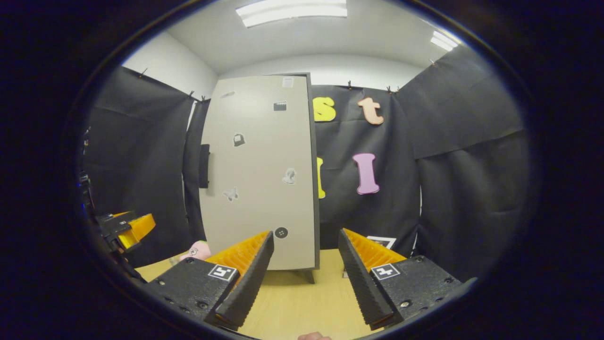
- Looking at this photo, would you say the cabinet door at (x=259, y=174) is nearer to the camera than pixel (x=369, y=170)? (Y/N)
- Y.
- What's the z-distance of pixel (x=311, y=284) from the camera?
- 46.0cm.
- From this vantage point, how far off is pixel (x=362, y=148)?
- 103.1cm.
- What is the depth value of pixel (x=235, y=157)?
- 42.1cm.
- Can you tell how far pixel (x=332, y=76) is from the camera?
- 118.2cm.
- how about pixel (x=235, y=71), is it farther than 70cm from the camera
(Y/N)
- Y.
